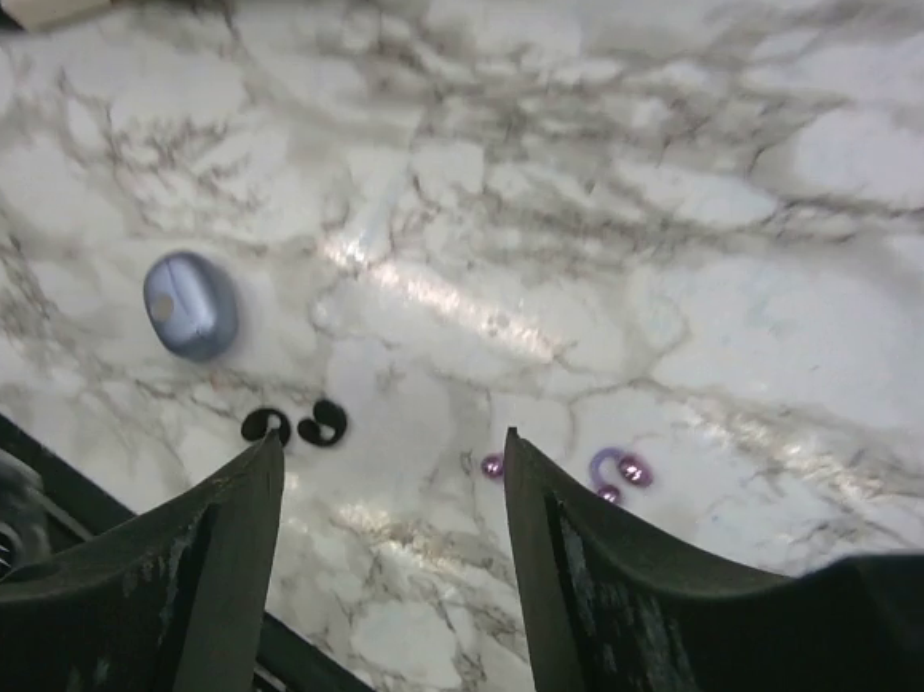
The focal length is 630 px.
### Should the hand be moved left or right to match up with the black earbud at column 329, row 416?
left

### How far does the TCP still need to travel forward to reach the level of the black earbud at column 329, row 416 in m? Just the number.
0.114

